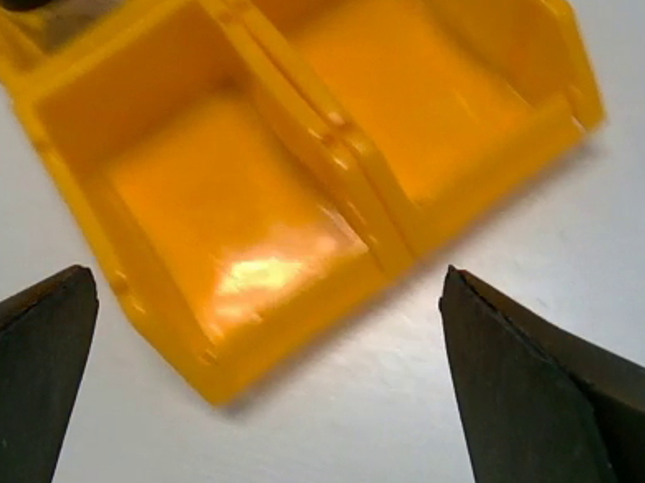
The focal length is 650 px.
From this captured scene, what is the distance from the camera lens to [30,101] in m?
0.32

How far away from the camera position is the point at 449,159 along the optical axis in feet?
1.17

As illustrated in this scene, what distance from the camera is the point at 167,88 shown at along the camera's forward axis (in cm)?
36.8

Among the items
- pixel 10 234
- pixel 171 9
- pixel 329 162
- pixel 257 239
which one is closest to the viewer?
pixel 329 162

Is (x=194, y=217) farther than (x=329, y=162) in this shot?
Yes

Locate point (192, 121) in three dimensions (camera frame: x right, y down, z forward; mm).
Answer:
(-79, -73, 388)

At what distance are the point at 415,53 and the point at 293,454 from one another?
23.3cm

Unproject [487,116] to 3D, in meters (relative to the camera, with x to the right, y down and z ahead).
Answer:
(0.091, -0.069, 0.360)

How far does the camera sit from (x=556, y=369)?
0.09m

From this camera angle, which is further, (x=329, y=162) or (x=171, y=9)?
(x=171, y=9)

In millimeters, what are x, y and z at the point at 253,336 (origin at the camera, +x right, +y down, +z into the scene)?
(-32, 44, 303)

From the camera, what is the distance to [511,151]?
0.31 m

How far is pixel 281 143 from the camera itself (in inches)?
14.72

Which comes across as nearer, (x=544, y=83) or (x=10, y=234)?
(x=544, y=83)

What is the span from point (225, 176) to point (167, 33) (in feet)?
0.28

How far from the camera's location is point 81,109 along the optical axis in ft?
1.12

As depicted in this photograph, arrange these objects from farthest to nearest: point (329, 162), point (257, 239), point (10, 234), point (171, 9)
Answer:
1. point (10, 234)
2. point (257, 239)
3. point (171, 9)
4. point (329, 162)

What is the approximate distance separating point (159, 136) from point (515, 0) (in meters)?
0.21

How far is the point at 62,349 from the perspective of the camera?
12.7 centimetres

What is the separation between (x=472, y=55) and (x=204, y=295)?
203 millimetres

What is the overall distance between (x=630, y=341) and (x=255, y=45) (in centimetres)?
23.0

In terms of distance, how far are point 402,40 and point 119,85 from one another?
166mm

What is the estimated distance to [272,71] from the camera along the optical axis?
303 mm
